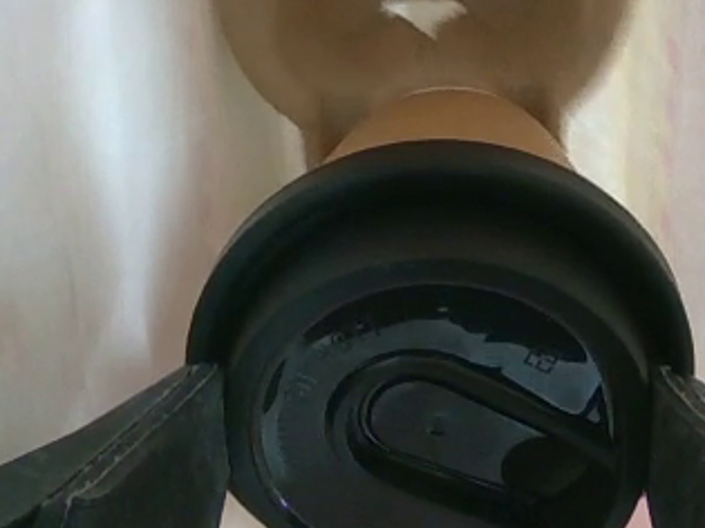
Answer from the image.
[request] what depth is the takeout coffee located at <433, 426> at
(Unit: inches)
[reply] 5.5 in
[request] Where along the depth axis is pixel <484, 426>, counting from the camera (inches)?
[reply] 5.4 in
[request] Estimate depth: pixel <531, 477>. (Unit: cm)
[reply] 14.1 cm
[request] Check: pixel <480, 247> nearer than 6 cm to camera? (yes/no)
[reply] No
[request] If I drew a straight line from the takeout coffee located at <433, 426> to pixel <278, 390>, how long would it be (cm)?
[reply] 2.5 cm
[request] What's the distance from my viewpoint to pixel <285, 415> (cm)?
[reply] 13.9 cm
